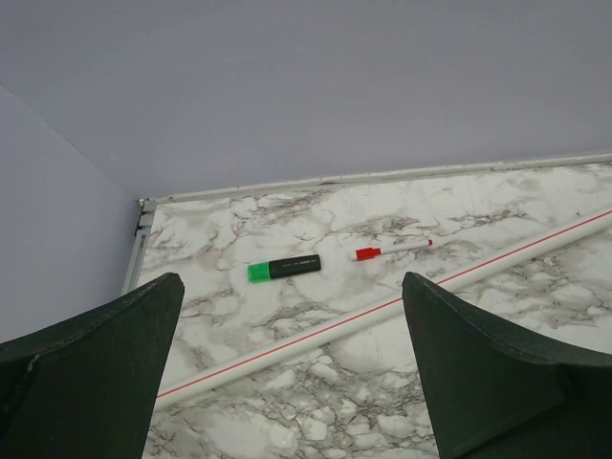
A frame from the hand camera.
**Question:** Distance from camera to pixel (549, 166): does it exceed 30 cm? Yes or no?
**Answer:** Yes

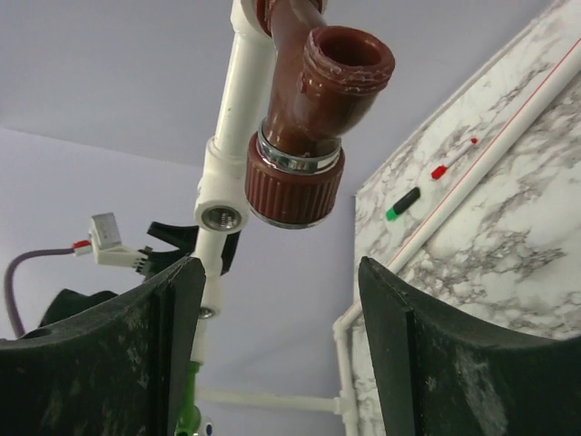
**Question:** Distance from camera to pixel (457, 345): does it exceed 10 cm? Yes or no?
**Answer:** No

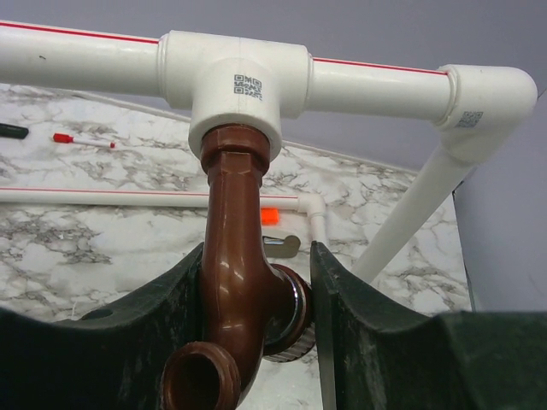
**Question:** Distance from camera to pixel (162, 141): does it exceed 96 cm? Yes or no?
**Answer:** No

